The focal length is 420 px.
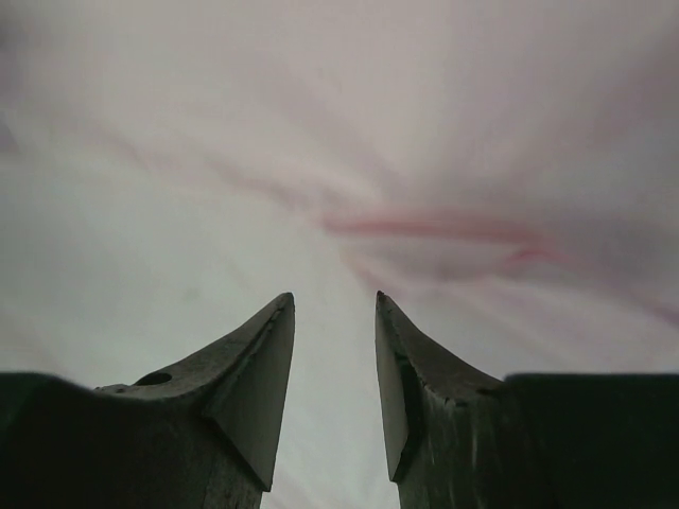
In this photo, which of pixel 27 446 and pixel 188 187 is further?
pixel 188 187

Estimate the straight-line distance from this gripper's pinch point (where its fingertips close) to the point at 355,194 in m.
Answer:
0.062

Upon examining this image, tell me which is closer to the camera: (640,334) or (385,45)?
(385,45)

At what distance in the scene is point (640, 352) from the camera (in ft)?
0.615

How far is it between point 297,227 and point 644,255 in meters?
0.152

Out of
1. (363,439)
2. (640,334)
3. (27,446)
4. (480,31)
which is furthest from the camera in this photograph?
(363,439)

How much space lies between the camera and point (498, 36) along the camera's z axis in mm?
153

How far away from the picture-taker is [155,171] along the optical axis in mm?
213

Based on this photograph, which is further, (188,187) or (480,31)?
(188,187)

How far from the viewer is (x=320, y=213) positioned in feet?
0.654

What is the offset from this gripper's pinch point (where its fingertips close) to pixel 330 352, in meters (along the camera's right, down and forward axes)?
(-0.004, 0.037, 0.082)

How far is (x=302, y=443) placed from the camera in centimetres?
26.8

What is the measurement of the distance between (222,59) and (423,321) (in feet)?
0.504

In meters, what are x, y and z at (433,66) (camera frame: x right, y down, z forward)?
(0.033, -0.073, 0.162)

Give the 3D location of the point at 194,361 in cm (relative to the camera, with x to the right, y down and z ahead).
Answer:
(-3.2, 2.3, 8.8)

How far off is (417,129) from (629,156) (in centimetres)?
8.1

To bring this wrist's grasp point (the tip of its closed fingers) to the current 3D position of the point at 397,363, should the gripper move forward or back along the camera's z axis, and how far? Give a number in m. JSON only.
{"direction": "back", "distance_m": 0.063}

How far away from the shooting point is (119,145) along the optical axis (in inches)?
8.36

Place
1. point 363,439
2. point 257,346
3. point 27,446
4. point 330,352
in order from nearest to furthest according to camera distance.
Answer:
point 27,446, point 257,346, point 330,352, point 363,439

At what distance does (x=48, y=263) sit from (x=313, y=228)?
0.597ft

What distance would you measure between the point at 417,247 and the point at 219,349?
0.120 m

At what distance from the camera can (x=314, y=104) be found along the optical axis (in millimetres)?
179

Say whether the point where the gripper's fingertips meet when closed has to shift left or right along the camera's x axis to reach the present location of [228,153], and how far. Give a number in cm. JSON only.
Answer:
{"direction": "left", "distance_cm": 5.2}

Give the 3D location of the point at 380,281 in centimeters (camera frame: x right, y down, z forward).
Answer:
(1.6, 1.4, 20.6)

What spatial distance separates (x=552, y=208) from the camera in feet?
0.565

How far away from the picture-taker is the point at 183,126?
0.653 ft
